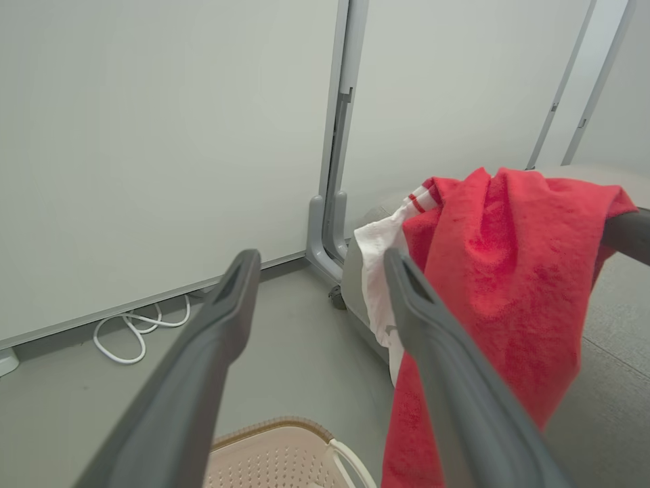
- Check which of the spot at pixel (x=77, y=282) and the spot at pixel (x=52, y=153) is farther from the camera.
1. the spot at pixel (x=77, y=282) 2. the spot at pixel (x=52, y=153)
- 1
- What distance is the spot at pixel (x=35, y=102) from the camera at?
1. 33.0 inches 2. 60.7 inches 3. 17.9 inches
- 3
- Give me the range from the camera to the spot at pixel (x=624, y=357).
1. 22.3 inches 2. 12.6 inches
- 2
